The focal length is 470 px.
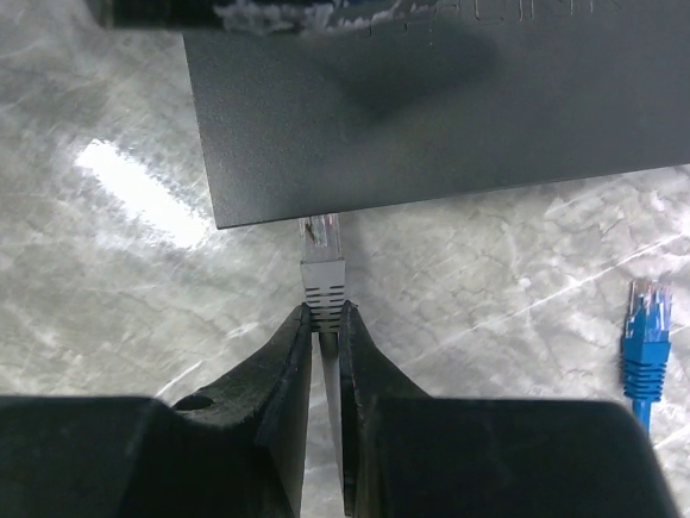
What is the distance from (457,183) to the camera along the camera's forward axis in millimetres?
131

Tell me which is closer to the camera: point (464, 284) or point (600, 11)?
point (600, 11)

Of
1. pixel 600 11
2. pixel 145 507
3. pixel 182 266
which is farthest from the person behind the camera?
pixel 182 266

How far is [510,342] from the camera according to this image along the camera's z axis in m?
0.170

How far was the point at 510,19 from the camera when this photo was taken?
124 millimetres

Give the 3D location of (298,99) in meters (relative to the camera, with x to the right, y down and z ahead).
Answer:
(-0.012, -0.042, 0.123)

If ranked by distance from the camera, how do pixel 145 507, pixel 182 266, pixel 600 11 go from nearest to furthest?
1. pixel 145 507
2. pixel 600 11
3. pixel 182 266

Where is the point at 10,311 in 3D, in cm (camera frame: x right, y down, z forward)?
(-11.0, 1.7, 15.2)

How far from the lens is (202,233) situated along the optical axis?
153 millimetres

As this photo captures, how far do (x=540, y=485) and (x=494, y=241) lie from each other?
13.9 cm

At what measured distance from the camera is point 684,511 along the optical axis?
0.191 m

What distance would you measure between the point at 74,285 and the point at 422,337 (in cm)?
11.9

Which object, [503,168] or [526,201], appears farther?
[526,201]

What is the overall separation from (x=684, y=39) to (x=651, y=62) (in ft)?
0.035

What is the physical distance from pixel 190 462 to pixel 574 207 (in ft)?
0.522

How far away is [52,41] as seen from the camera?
0.454ft

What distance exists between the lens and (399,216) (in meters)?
0.158

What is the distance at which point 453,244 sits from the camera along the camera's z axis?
0.162 meters

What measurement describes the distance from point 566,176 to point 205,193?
110 millimetres

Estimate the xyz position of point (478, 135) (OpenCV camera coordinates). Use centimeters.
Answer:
(3.7, -3.4, 12.9)

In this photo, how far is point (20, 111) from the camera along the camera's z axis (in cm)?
14.1

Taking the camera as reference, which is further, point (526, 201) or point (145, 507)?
point (526, 201)
